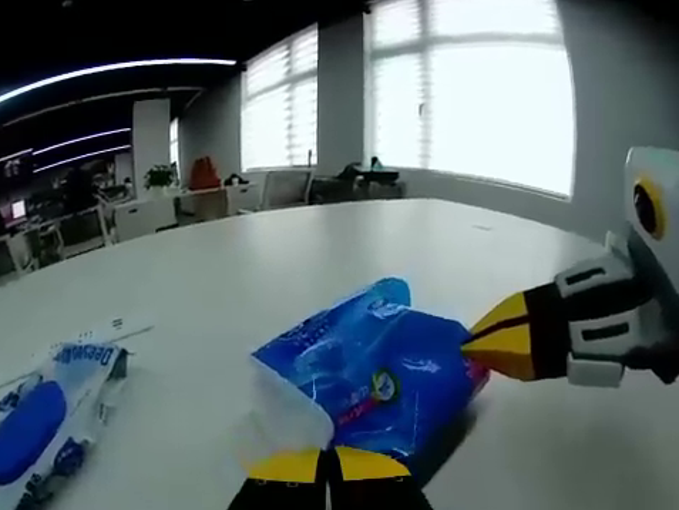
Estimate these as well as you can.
- Which one's further back, the spot at pixel (x=246, y=96) or the spot at pixel (x=177, y=396)?
A) the spot at pixel (x=246, y=96) B) the spot at pixel (x=177, y=396)
- A)
- the spot at pixel (x=463, y=418) or the spot at pixel (x=303, y=54) nearer to camera
A) the spot at pixel (x=463, y=418) B) the spot at pixel (x=303, y=54)
- A)
- What's the depth of the spot at pixel (x=507, y=144) in this frame?
A) 114.5 inches B) 65.7 inches
- B)
- From the camera's point of view, is the spot at pixel (x=480, y=422) or the spot at pixel (x=581, y=363) farther away?
A) the spot at pixel (x=581, y=363) B) the spot at pixel (x=480, y=422)
- B)
